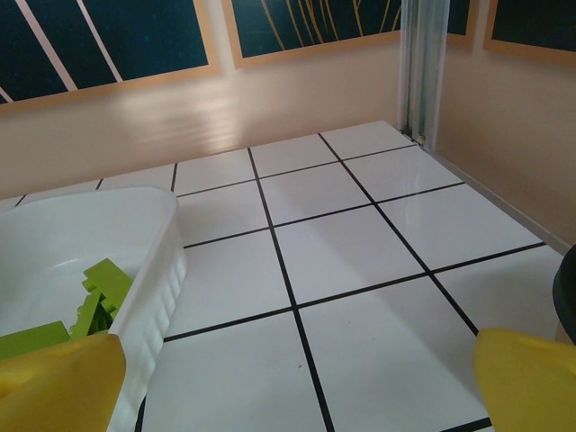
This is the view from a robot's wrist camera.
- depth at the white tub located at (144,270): 19.5 cm
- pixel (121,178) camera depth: 46.1 cm
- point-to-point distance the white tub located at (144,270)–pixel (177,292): 6.6 cm
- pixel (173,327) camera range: 24.5 cm
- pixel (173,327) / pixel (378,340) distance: 13.8 cm
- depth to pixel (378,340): 21.5 cm
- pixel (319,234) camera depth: 30.9 cm
